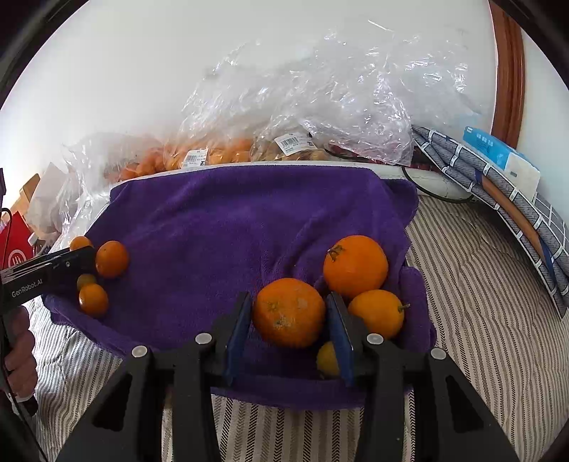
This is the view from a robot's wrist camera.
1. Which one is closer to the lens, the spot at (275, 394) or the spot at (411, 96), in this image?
the spot at (275, 394)
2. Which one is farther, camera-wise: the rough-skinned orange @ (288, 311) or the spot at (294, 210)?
the spot at (294, 210)
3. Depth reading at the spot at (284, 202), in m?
approximately 0.222 meters
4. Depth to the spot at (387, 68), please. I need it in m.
approximately 0.170 meters
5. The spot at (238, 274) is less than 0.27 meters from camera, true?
yes
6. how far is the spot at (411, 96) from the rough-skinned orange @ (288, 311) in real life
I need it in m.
approximately 0.240 meters
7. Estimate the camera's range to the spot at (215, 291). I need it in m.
approximately 0.158 meters
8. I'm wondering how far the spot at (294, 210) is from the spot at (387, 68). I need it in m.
approximately 0.201 meters
